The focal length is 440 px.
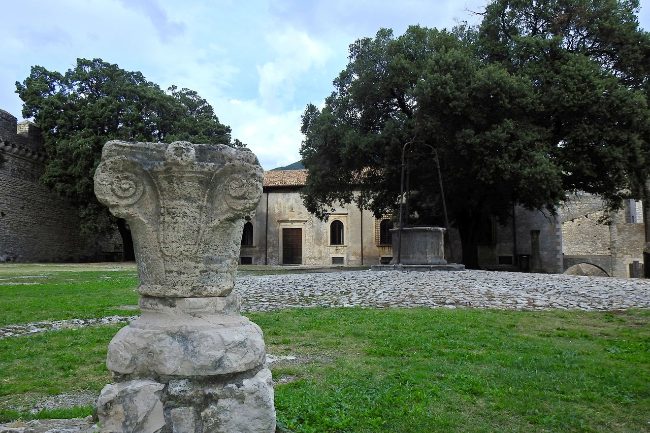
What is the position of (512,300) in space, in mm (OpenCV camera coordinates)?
(3330, 1491, 7828)

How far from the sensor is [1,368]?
12.4 feet

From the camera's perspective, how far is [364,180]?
61.3 feet

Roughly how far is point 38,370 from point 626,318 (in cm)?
728

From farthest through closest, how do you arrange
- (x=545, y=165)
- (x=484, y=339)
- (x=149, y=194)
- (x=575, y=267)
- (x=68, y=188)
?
(x=575, y=267) → (x=68, y=188) → (x=545, y=165) → (x=484, y=339) → (x=149, y=194)

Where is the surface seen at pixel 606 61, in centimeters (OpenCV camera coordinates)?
(1076, -592, 1681)

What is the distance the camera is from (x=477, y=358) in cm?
405

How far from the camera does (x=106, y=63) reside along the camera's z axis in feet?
80.7

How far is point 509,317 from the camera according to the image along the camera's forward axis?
6.28 metres

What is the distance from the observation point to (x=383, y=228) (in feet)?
92.9

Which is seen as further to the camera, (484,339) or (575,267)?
(575,267)

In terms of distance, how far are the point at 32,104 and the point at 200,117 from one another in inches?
344

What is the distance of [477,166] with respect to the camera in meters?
15.3

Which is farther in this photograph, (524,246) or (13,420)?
(524,246)

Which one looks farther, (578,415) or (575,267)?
(575,267)

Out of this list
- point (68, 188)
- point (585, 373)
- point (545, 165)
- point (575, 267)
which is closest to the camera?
point (585, 373)

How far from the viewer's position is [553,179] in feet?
45.8

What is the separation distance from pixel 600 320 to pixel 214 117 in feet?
82.7

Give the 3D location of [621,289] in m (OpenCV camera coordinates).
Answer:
(6.10, 1.50, 9.04)

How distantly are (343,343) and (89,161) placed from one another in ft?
69.6

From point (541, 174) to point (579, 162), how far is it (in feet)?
7.41

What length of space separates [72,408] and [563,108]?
1641 cm

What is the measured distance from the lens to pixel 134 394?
2.26 metres
